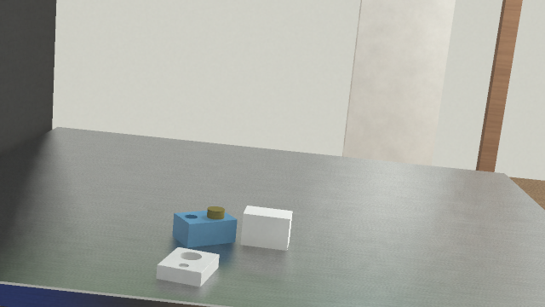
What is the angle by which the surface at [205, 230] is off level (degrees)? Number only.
90

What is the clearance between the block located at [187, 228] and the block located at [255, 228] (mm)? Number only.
8

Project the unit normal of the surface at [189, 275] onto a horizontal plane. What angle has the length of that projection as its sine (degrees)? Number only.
89

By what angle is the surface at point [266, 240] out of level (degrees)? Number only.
90

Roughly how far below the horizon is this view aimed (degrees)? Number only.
12

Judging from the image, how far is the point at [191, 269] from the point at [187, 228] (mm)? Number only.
122

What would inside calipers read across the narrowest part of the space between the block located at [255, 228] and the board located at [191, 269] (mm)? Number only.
93

